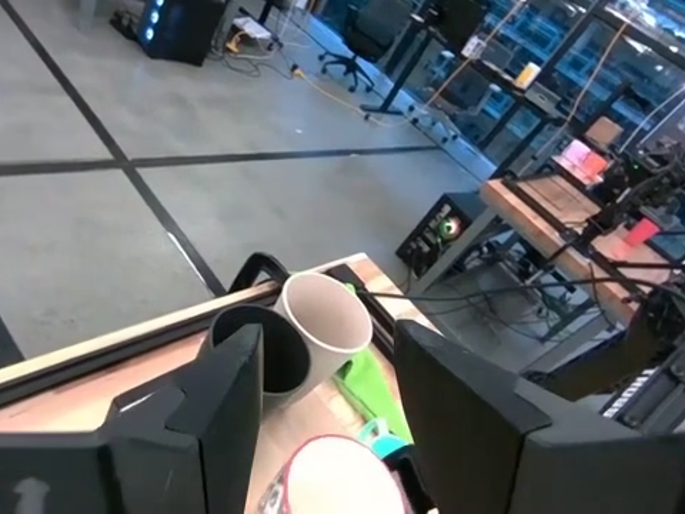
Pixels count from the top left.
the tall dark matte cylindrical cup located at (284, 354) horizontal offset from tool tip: Left by 11 mm
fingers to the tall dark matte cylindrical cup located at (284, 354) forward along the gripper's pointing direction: 207 mm
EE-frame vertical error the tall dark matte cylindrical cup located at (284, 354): Down by 130 mm
